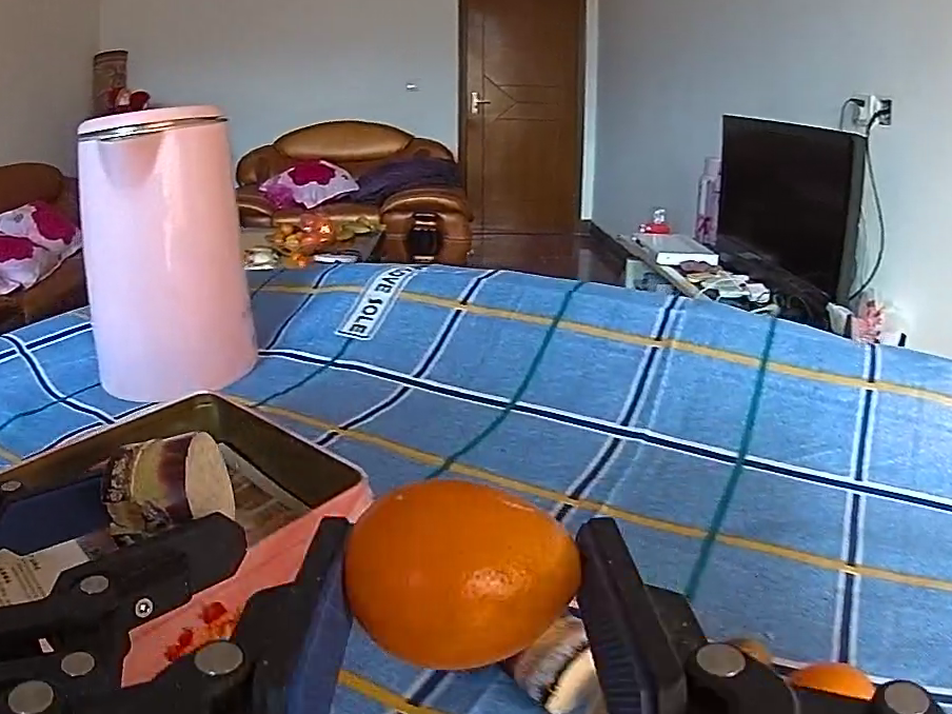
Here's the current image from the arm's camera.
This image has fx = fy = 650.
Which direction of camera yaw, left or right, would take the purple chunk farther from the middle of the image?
right

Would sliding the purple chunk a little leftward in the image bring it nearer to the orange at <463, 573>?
no

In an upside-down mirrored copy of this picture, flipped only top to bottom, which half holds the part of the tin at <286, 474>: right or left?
left

